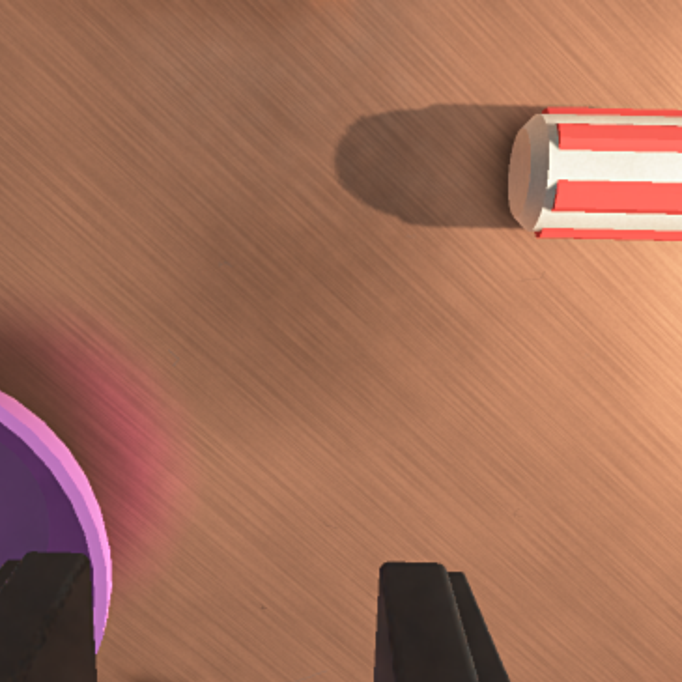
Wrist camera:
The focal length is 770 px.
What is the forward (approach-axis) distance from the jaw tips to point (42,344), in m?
0.099 m

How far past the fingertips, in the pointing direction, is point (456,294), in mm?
100 mm

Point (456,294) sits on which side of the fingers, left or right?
right

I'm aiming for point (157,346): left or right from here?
left

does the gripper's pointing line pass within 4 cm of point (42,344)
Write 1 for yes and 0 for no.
0

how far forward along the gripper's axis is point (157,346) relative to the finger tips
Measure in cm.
9.9 cm

